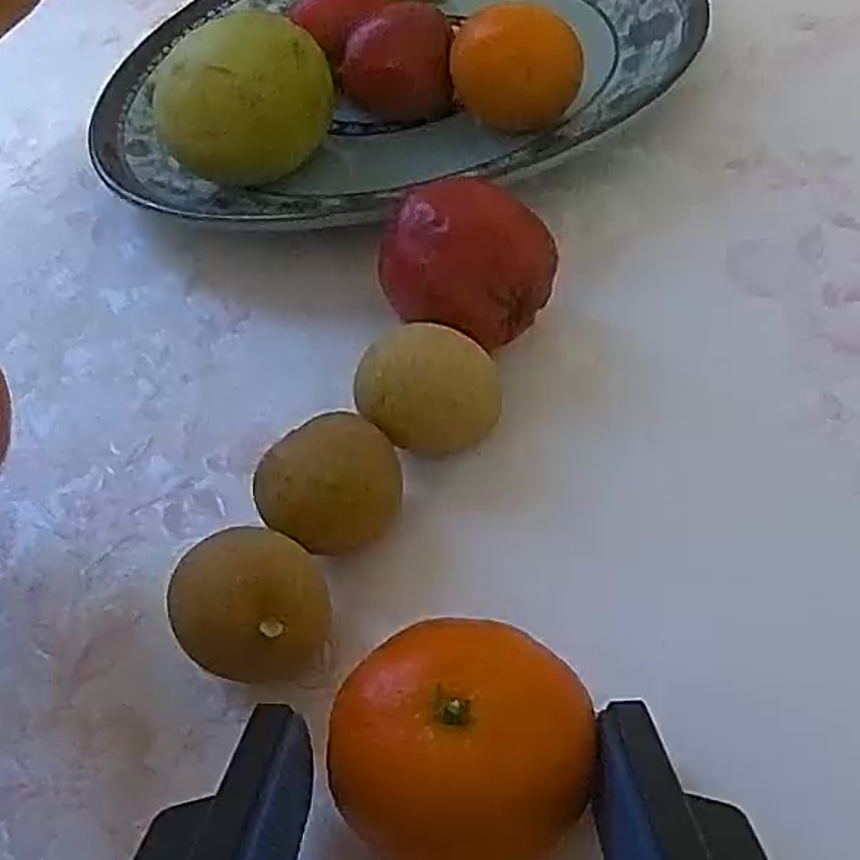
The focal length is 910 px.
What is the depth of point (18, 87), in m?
0.304
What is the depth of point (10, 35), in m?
0.349
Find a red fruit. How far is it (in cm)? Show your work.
Position in the image: (465, 250)
Opposite edges: (388, 230), (551, 287)
Apparent size = √((551 − 388)² + (287 − 230)²) = 173 px
Real size ≈ 3.2 cm
Distance from the camera = focal length × real size / apparent size = 910 × 3.2 / 173 = 16.8 cm
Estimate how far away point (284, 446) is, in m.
0.148
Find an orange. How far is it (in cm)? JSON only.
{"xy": [465, 745], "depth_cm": 10.7}
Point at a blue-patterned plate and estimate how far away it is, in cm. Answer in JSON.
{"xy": [636, 6], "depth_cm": 23.0}
